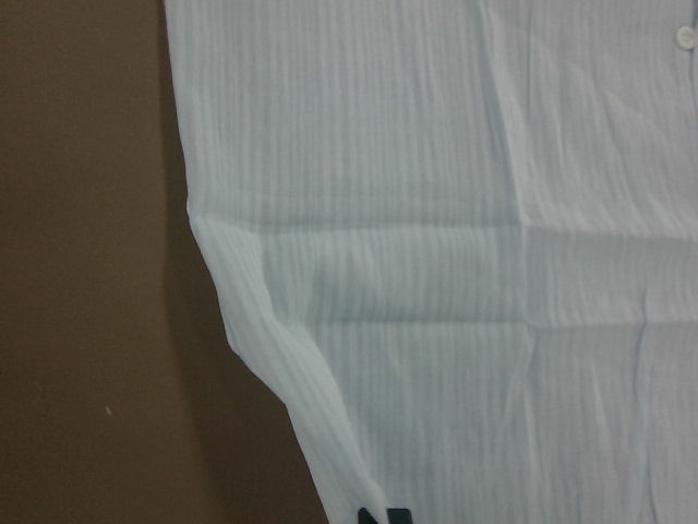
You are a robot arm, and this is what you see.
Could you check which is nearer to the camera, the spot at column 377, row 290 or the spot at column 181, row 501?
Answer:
For the spot at column 377, row 290 versus the spot at column 181, row 501, closer to the camera is the spot at column 181, row 501.
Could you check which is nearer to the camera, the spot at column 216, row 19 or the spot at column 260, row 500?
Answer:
For the spot at column 216, row 19 versus the spot at column 260, row 500, closer to the camera is the spot at column 260, row 500.
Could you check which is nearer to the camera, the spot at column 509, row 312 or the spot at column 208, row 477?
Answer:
For the spot at column 509, row 312 versus the spot at column 208, row 477, closer to the camera is the spot at column 208, row 477.
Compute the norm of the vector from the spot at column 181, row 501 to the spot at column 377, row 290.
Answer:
The actual distance between the spot at column 181, row 501 and the spot at column 377, row 290 is close to 4 inches.
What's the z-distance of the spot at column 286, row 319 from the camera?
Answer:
The estimated depth of the spot at column 286, row 319 from the camera is 8 inches.
